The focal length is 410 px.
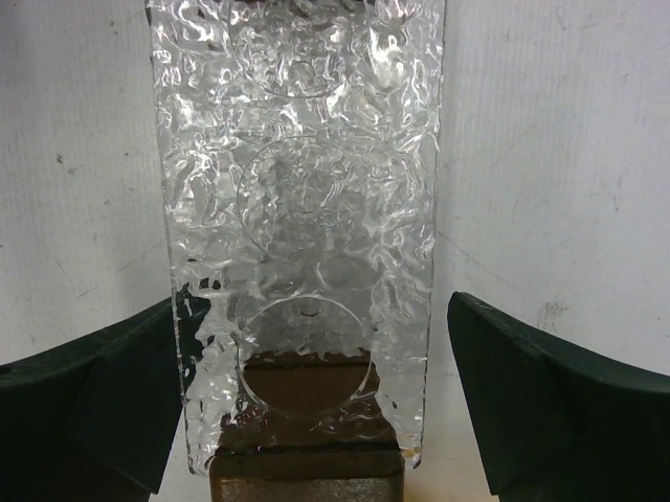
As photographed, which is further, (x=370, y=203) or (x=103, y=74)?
(x=103, y=74)

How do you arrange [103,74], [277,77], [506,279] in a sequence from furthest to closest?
1. [506,279]
2. [103,74]
3. [277,77]

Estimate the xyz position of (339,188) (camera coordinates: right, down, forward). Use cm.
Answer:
(0.2, -1.6, 11.0)

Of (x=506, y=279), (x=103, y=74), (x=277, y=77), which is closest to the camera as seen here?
(x=277, y=77)

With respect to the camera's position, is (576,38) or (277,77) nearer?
(277,77)

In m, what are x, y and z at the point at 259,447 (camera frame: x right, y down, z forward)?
(-0.022, 0.059, 0.123)

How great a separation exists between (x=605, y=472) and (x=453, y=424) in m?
0.157

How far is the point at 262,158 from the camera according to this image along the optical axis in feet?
0.359

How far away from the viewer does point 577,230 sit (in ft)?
0.631

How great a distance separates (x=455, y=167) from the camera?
0.183 meters

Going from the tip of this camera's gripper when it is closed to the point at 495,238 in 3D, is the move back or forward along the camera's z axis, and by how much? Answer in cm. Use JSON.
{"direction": "forward", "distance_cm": 4.2}

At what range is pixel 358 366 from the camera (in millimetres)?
121

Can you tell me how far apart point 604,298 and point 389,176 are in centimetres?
15.5

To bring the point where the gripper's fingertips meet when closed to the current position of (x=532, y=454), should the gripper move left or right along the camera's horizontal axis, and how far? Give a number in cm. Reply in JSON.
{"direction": "right", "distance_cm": 4.6}

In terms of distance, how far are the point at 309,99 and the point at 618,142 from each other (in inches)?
6.12

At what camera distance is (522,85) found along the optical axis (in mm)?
176

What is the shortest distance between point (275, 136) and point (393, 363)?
0.241 ft

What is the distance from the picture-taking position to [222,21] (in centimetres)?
10.7

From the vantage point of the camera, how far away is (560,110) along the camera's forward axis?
0.588 feet

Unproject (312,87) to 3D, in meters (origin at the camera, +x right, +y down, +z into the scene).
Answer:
(-0.005, -0.042, 0.105)

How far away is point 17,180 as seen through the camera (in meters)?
0.176

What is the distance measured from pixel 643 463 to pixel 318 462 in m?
0.085

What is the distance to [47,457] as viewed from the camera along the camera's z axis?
0.069m

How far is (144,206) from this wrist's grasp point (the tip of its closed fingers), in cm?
9.4

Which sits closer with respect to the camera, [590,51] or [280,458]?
[280,458]

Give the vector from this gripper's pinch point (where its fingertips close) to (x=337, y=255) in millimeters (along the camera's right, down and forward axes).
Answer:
(4, -17, -36)
